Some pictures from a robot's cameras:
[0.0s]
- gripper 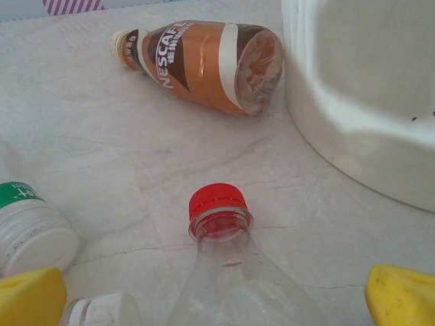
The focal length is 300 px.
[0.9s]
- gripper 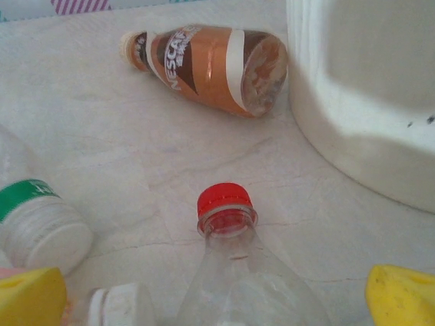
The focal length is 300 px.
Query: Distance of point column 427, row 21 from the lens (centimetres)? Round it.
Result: 10 centimeters
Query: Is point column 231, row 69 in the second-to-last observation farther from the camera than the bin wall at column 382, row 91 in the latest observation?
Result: Yes
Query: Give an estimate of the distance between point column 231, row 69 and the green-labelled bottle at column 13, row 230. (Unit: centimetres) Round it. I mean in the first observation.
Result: 14 centimeters
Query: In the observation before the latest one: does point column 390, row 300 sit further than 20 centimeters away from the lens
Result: No
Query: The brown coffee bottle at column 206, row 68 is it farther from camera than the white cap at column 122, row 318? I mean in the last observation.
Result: Yes
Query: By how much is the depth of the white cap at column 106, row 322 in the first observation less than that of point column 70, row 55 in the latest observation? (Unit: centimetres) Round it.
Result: 24 centimeters
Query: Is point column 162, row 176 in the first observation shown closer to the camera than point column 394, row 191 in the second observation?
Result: No
